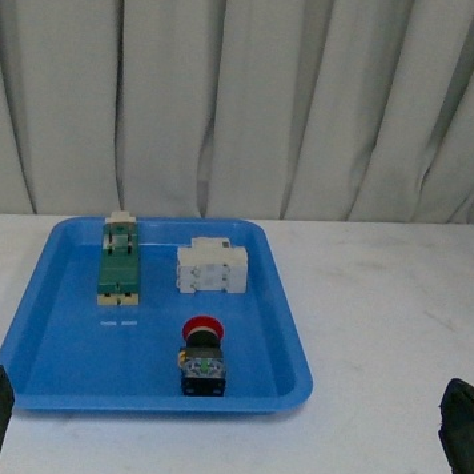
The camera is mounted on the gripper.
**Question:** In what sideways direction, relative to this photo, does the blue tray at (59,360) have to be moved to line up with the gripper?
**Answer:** Right

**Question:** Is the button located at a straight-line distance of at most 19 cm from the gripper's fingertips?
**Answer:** Nope

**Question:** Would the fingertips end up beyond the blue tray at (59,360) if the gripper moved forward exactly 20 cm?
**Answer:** Nope

